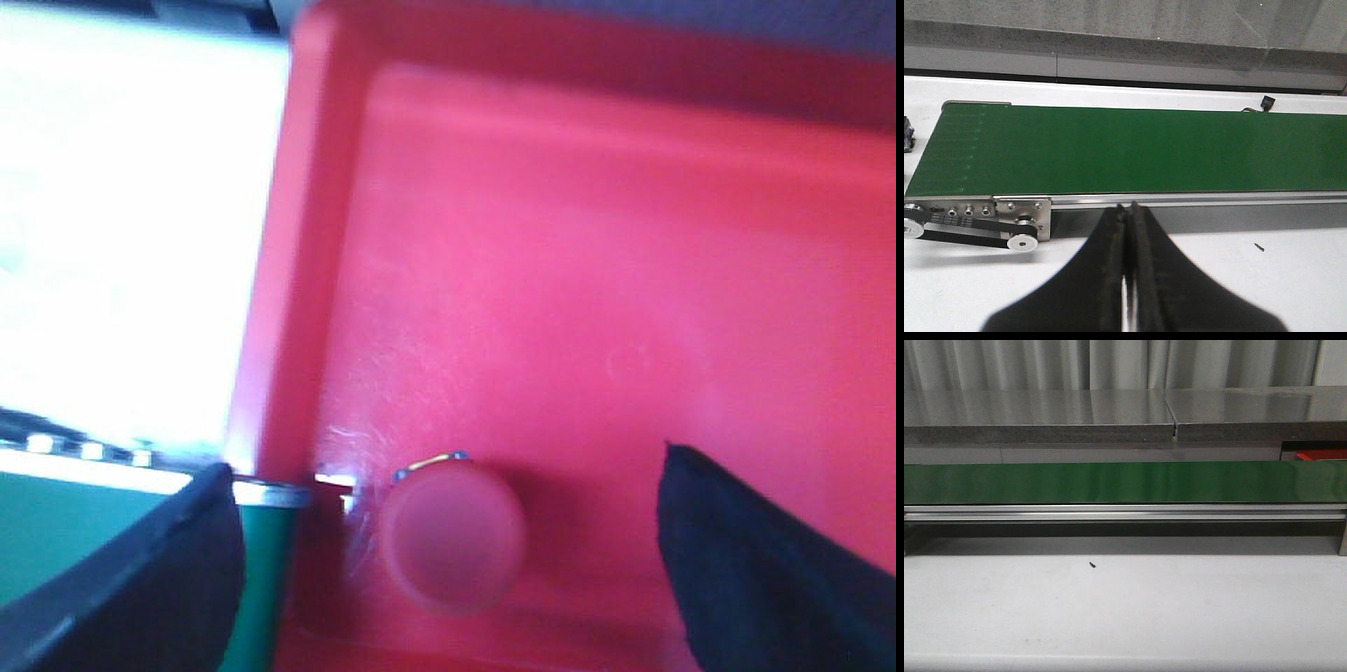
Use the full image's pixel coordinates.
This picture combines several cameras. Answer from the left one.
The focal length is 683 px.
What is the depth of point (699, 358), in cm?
26.1
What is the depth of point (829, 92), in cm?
24.8
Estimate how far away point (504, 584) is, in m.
0.17
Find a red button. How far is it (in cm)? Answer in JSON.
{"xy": [454, 538], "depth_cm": 17.5}
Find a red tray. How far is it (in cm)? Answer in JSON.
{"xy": [588, 279], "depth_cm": 26.6}
